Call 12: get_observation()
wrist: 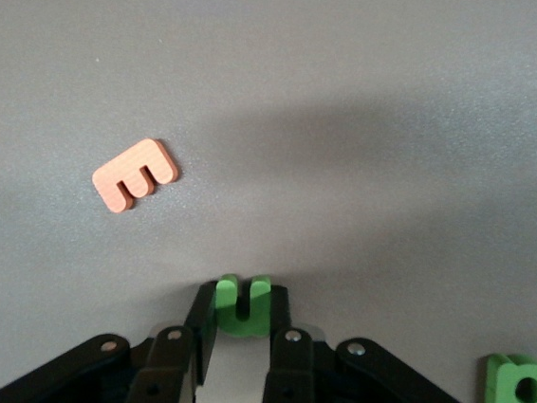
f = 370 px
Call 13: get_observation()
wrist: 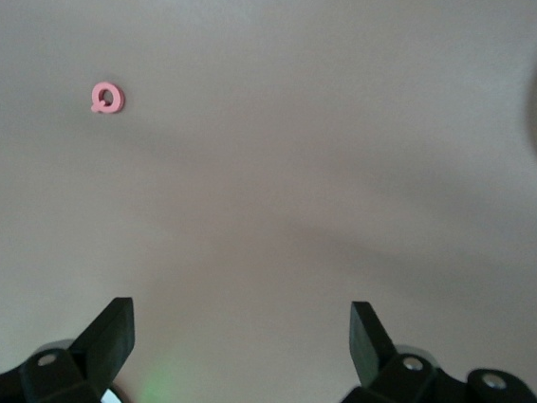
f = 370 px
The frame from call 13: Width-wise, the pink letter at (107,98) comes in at 37 millimetres.
